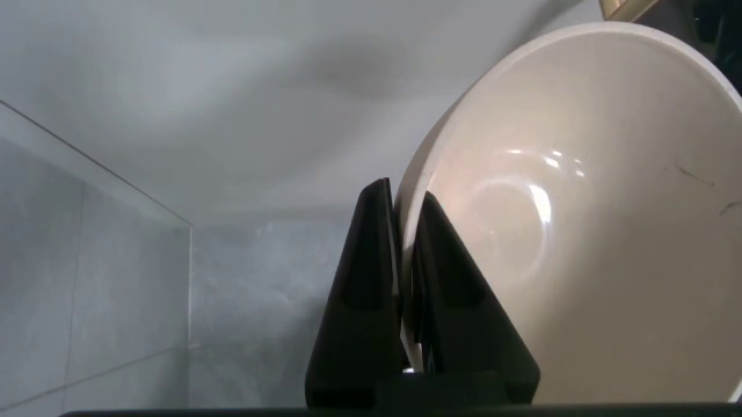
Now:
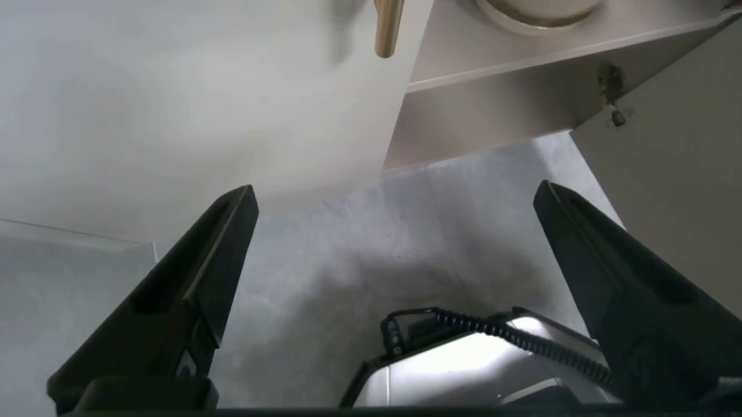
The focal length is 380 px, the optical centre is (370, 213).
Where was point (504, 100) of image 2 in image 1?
hidden
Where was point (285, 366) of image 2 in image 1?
[291, 362]
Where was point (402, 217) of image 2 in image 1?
hidden
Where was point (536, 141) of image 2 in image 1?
hidden
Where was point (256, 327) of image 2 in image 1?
[272, 321]
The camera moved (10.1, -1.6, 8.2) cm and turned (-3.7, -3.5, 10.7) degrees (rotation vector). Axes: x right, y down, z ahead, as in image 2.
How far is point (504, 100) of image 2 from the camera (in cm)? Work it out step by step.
Match in image 1: hidden, so can't triangulate
Depth ≈ 71.9 cm
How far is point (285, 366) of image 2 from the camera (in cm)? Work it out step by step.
Match in image 1: (291, 362)
Lens distortion: small
Without the rotation = (291, 362) rotated by (3.7, 3.5, -10.7) degrees = (342, 343)
Shift in x = 342 − 285 = 57 px
Pixels from centre = 342 − 370 = -28 px
Depth = (focal length × move right − pixels from centre × move ahead) / shift = (380 × 10.1 − (-28) × 8.2) / 57 = (3838 − (-229.6)) / 57 = 4067.6 / 57 = 71.4 cm
